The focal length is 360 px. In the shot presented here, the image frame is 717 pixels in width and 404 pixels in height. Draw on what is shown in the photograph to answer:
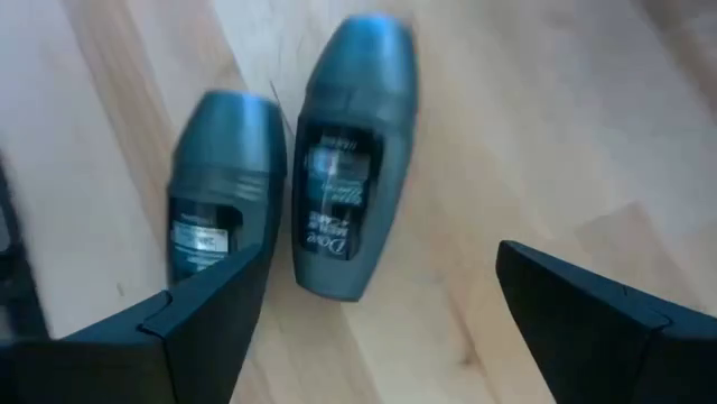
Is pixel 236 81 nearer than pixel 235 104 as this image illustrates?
No

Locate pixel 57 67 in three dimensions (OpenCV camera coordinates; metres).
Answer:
(-0.166, -0.074, 0.199)

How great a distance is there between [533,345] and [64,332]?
0.21 metres

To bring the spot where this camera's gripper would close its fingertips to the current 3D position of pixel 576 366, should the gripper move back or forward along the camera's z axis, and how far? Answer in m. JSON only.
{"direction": "back", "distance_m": 0.030}

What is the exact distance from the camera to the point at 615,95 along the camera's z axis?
0.515 ft

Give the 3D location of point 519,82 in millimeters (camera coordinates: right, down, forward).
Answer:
(73, -54, 164)

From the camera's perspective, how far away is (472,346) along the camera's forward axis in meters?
0.15

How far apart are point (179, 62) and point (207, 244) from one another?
0.11 m

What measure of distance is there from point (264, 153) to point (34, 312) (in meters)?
0.15

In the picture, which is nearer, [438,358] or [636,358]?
[636,358]

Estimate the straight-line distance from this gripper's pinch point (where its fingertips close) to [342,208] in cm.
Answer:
3.3

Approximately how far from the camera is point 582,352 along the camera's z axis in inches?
3.10

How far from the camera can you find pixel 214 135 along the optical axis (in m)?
0.13

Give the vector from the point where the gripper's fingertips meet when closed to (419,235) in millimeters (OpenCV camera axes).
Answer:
(17, -4, 52)

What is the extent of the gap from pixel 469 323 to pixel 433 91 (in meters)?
0.10

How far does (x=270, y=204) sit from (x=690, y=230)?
0.17m

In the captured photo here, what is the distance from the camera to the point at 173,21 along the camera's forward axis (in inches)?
7.58

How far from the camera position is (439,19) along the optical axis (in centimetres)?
17.2

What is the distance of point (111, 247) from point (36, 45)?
126 mm

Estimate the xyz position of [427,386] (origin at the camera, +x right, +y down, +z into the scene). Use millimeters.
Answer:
(29, 77, 153)

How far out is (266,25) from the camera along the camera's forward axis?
18.5cm

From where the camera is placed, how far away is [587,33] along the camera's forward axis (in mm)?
162

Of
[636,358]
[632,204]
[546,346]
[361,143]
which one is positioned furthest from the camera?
[632,204]

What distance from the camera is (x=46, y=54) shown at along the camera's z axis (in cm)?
20.1

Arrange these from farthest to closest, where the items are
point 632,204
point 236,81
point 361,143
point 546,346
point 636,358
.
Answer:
point 236,81, point 632,204, point 361,143, point 546,346, point 636,358

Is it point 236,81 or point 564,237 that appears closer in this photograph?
point 564,237

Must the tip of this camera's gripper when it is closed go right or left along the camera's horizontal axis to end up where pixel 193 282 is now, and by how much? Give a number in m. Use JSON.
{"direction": "left", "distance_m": 0.046}
